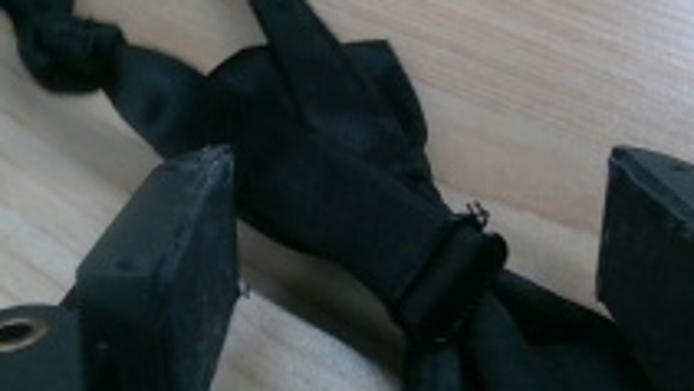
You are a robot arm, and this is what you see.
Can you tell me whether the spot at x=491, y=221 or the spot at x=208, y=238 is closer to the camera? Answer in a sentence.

Comparing the spot at x=491, y=221 and the spot at x=208, y=238, the smaller distance from the camera belongs to the spot at x=208, y=238.

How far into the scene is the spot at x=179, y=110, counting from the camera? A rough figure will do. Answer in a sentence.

The spot at x=179, y=110 sits 4 inches from the camera.

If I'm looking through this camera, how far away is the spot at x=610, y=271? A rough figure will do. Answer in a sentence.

In this image, the depth of the spot at x=610, y=271 is roughly 4 inches.

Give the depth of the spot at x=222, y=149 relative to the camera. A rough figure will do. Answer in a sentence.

The depth of the spot at x=222, y=149 is 4 inches.

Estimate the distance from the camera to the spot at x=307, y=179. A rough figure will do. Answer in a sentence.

The spot at x=307, y=179 sits 4 inches from the camera.

